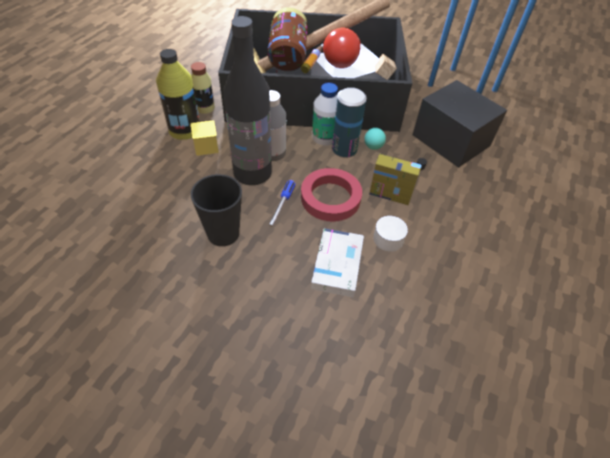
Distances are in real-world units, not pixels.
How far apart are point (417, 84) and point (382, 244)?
0.510 meters

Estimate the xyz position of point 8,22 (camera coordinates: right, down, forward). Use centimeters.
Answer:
(-78.3, -54.4, 119.6)

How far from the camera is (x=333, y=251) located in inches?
29.57

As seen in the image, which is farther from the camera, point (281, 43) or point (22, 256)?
point (281, 43)

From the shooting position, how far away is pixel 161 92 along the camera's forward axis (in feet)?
2.807

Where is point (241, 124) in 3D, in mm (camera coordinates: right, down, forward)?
(-105, -173, 752)

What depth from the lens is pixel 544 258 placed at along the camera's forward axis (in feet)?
2.580

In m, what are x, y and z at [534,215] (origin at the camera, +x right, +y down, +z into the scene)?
(0.428, -0.026, 0.847)

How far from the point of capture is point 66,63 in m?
1.091

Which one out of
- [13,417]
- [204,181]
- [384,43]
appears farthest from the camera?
[384,43]

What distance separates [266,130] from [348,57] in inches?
11.14

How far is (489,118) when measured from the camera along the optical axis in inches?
34.18

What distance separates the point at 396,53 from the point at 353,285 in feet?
1.930

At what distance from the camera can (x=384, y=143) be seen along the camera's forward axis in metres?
0.955

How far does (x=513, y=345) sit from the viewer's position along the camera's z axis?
2.241 feet

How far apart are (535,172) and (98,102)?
94.1 centimetres

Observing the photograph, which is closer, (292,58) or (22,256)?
(22,256)

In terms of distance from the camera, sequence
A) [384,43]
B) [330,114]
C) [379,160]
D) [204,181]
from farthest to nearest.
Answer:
1. [384,43]
2. [330,114]
3. [379,160]
4. [204,181]

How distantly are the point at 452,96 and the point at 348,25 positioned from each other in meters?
0.268

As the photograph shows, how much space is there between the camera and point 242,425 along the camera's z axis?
59.9 cm

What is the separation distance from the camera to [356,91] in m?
0.840

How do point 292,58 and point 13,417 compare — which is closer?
point 13,417

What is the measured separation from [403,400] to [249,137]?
478 mm
